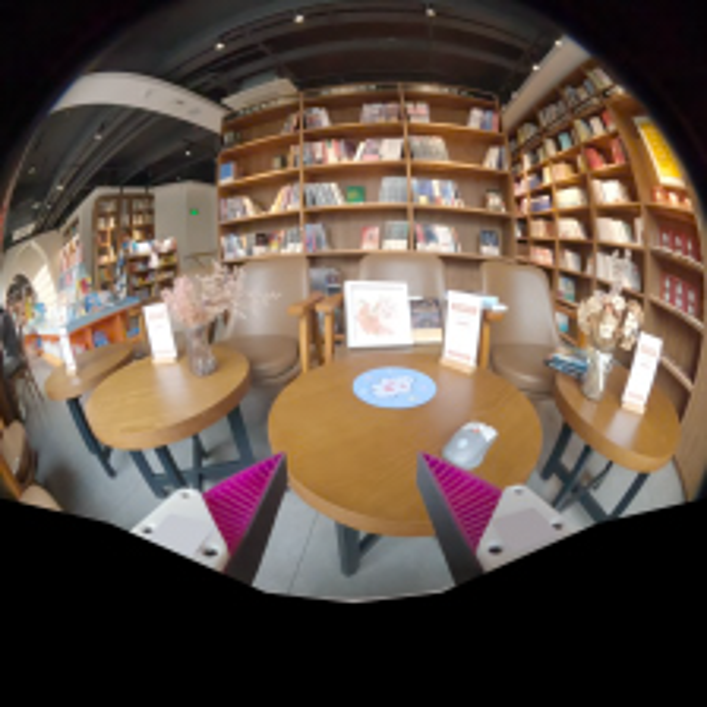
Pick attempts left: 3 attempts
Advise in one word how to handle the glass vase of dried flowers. Gently
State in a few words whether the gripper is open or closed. The gripper is open
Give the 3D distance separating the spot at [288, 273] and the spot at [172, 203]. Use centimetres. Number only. 586
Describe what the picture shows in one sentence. A gripper with magenta pads faces a round wooden table in a bookstore seating area, with chairs, smaller tables and tall bookshelves around it.
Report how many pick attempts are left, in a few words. 3 attempts
